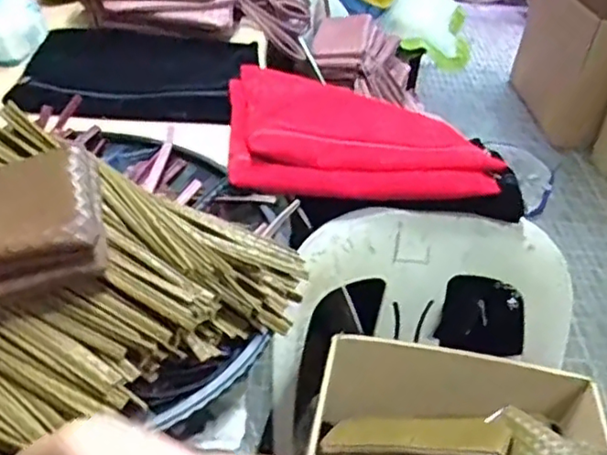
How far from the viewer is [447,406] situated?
0.83m

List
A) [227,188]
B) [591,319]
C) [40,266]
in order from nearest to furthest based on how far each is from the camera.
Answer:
1. [40,266]
2. [227,188]
3. [591,319]

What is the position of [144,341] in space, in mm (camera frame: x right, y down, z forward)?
(-122, 88, 492)

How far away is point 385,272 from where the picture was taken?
0.81 metres

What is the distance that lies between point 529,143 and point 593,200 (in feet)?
1.19

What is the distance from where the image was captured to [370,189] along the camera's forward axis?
743 millimetres

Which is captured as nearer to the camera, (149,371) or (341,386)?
(149,371)

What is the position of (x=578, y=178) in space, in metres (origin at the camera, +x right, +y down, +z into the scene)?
(0.947, -0.167, 2.145)

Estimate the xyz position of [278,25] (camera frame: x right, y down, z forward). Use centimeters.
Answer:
(-4.4, -36.4, 113.9)

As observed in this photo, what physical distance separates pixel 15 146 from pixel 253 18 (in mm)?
582

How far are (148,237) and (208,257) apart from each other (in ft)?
0.18

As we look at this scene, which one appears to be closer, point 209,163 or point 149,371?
point 149,371

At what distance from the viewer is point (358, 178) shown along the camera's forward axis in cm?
73.2

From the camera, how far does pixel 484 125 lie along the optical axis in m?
2.62

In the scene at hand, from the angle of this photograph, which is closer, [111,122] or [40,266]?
[40,266]

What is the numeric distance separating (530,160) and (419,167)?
168.1 centimetres

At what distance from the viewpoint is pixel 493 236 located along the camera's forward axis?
792 millimetres

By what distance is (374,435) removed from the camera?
0.73 metres

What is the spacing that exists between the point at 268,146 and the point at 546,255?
378mm

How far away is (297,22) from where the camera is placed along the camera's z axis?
114.7 cm

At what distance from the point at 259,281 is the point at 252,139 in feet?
0.76

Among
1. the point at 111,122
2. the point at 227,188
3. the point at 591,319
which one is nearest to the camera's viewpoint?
the point at 227,188

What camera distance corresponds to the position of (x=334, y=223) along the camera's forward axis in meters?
0.74
